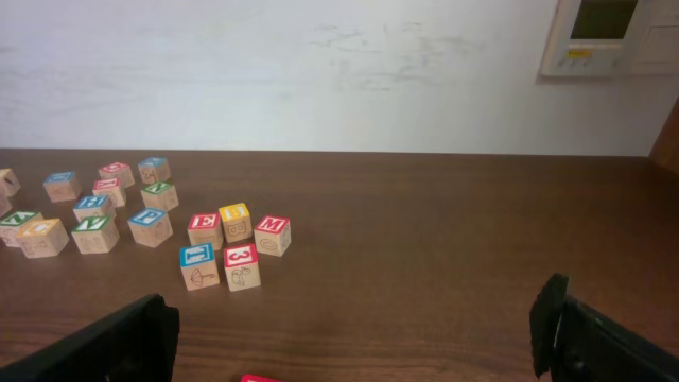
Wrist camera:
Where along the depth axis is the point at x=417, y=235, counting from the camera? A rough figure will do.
Estimated at 42 centimetres.
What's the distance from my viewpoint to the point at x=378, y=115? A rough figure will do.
That's 60 centimetres.
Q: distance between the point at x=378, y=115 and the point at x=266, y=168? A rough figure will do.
Approximately 21 centimetres.
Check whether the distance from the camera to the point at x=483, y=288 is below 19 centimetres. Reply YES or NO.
NO
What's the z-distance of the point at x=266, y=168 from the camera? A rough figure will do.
Close to 57 centimetres.
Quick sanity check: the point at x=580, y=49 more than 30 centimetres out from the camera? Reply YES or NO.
YES
